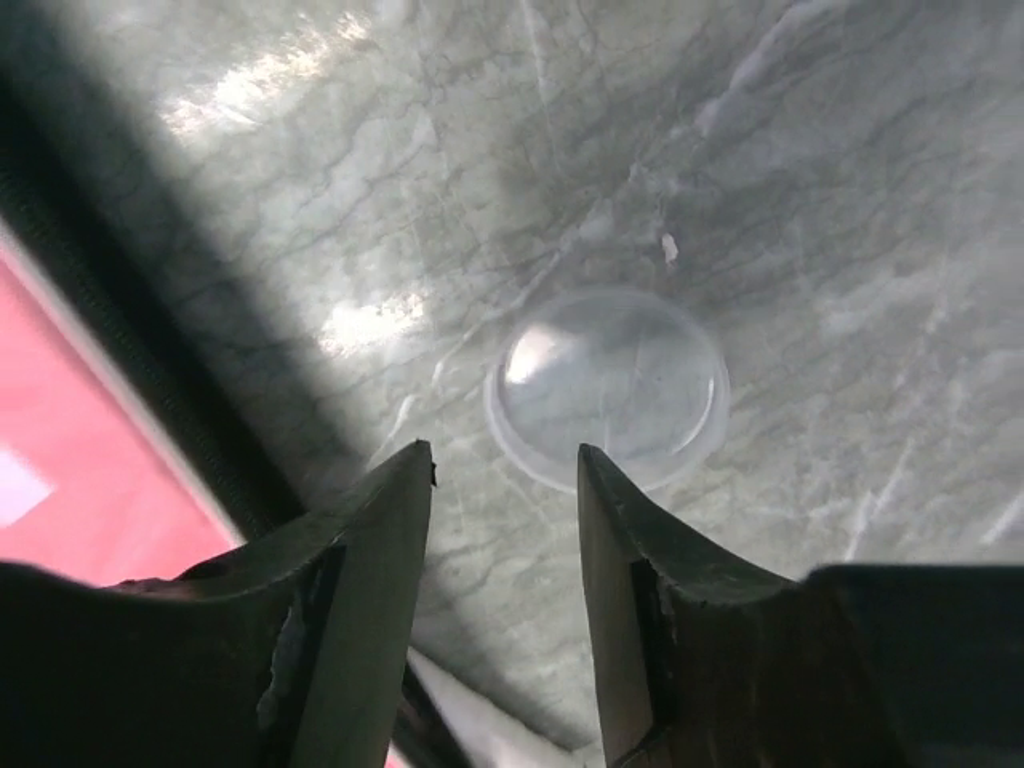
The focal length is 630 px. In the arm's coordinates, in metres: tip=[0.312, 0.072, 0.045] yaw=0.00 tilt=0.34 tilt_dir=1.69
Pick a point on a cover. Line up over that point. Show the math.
Cover: pixel (64, 464)
Spot straight below the gripper: (511, 380)
Gap right in the picture ≈ -0.109 m
Gap up in the picture ≈ -0.005 m
Picture right, in the arm's axes = (cos(yaw), sin(yaw)) = (cos(0.00), sin(0.00)) = (1.000, 0.000)
Picture up, in the arm's axes = (-sin(yaw), cos(yaw)) = (0.000, 1.000)
Move = gap right × picture right + gap up × picture up = -0.109 × (1.000, 0.000) + (-0.005) × (0.000, 1.000) = (-0.109, -0.005) m
New position = tip + move = (0.312, 0.072) + (-0.109, -0.005) = (0.203, 0.067) m
Distance to move = √((-0.109)² + (-0.005)²) = 0.109 m
Already lined up (within 0.02 m)? 0.109 ≥ 0.02, so no
